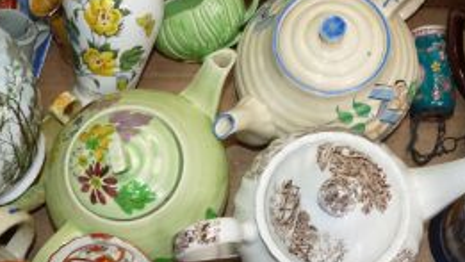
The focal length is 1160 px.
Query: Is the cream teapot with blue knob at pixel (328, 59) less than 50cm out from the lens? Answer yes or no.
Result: No.
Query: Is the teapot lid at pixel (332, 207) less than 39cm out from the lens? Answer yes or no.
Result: No.
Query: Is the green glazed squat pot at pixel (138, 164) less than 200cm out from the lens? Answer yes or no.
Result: Yes.
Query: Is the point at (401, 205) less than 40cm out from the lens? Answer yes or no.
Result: No.
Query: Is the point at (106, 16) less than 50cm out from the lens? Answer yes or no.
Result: No.
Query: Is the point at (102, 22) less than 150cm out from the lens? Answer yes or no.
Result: Yes.
